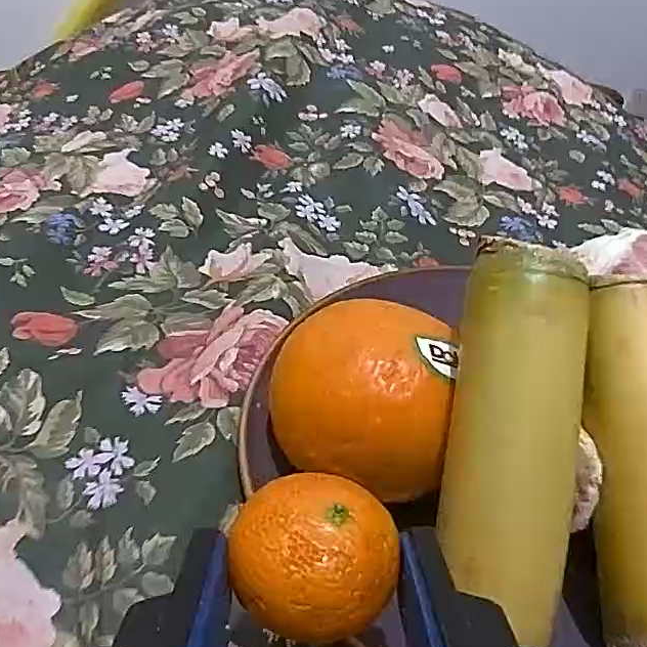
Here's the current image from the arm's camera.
What's the range from the camera to the small mandarin?
1: 4.2 inches
2: 1.0 inches
3: 0.5 inches
4: 2.0 inches
-> 1: 4.2 inches
To grasp the small mandarin, what opening width is needed?
1: 1.2 inches
2: 0.3 inches
3: 0.6 inches
-> 1: 1.2 inches
